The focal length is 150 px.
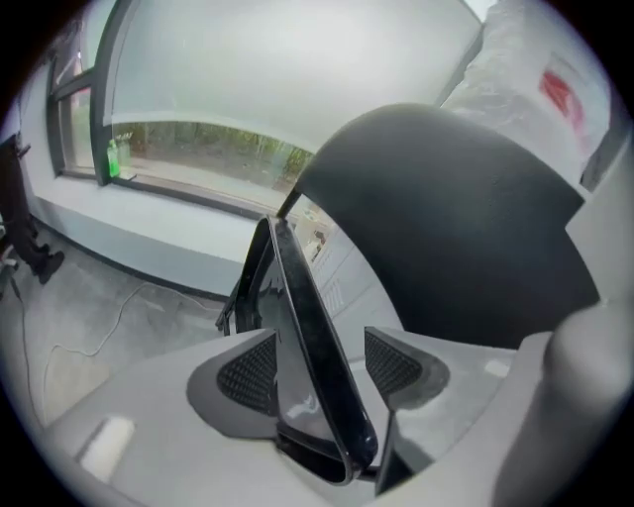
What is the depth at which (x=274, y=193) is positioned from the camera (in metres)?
0.798

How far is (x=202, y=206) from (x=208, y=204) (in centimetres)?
3.3

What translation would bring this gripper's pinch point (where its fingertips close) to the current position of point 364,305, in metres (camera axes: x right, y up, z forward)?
(0.059, -0.021, 0.097)

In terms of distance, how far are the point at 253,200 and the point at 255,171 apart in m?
0.152

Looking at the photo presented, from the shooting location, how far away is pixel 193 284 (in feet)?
1.960

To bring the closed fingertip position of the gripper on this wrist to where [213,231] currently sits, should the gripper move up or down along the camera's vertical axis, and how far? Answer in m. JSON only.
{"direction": "up", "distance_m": 0.154}

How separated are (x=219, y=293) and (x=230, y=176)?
0.604m

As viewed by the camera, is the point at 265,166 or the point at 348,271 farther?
the point at 265,166

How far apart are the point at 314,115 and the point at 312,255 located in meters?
0.602

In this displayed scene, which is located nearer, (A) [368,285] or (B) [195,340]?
(A) [368,285]

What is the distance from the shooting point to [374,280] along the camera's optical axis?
19.8cm

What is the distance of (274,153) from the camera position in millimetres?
614

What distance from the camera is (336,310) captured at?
0.878ft

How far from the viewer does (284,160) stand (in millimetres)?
661

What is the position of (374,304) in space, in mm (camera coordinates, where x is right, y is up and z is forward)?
(77, -67, 189)

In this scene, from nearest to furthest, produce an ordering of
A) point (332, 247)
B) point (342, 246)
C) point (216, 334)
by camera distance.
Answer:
point (342, 246), point (332, 247), point (216, 334)

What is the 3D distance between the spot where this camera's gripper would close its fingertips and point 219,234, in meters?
0.643

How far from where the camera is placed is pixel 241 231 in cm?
63.7

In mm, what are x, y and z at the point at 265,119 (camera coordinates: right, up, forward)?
(-209, 549, 465)

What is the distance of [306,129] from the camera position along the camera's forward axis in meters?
0.513

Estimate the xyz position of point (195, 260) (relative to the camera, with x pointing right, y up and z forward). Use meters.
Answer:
(-0.486, -0.025, 0.500)

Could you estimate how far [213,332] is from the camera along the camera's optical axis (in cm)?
61.0

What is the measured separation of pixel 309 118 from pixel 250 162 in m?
0.348

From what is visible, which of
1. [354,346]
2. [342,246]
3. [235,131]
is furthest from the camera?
[235,131]

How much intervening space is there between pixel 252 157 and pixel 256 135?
11.4 cm

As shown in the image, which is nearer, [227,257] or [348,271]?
[348,271]

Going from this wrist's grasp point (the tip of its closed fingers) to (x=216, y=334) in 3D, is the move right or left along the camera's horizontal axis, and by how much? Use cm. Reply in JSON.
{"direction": "left", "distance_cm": 51.5}
